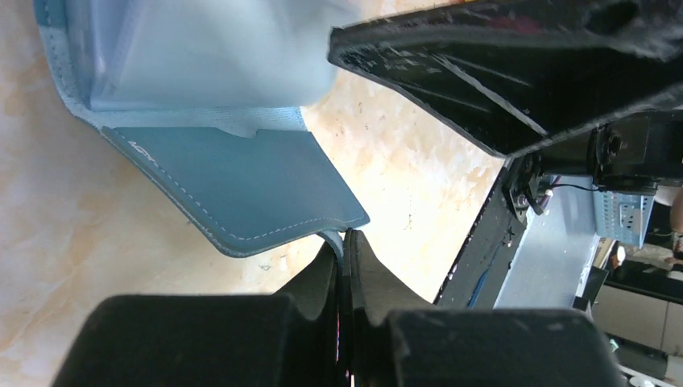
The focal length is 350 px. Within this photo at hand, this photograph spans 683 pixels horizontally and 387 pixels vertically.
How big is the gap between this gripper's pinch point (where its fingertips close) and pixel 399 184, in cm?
12.4

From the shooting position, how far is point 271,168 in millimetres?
127

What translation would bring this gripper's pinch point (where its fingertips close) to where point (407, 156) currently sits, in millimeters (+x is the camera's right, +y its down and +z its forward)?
(46, -47, 117)

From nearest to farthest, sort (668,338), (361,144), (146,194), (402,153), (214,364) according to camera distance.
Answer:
1. (214,364)
2. (146,194)
3. (361,144)
4. (402,153)
5. (668,338)

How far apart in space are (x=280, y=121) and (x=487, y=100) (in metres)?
0.087

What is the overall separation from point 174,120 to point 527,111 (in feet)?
0.396

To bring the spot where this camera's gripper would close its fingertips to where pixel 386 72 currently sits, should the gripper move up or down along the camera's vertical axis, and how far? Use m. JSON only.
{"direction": "up", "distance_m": 0.063}

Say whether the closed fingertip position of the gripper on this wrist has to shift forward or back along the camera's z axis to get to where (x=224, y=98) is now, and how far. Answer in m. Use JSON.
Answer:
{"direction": "back", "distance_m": 0.022}

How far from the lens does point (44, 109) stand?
0.116 meters

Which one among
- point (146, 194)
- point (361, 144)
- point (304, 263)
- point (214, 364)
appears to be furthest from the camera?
point (361, 144)

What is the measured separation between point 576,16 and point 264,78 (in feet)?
0.324

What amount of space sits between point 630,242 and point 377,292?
0.951 meters

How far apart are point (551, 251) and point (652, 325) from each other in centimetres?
356.9

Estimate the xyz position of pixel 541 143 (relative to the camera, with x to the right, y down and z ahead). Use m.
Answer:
(0.069, -0.018, 0.123)

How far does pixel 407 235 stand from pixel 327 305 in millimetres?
215

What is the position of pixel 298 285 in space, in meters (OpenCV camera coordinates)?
(-0.012, 0.023, 0.088)

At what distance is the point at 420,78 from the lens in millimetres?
125

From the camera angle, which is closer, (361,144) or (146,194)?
(146,194)

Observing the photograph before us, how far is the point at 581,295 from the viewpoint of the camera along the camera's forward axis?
0.813 m

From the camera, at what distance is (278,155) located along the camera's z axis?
138 millimetres

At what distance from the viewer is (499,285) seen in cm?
42.5

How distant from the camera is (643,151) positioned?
346 mm

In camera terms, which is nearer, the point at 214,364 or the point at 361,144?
the point at 214,364

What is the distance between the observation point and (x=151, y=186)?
14.3 cm

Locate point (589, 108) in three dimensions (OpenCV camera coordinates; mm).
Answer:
(74, -26, 105)

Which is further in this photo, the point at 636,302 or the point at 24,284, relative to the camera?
the point at 636,302

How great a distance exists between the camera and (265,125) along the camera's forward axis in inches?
5.86
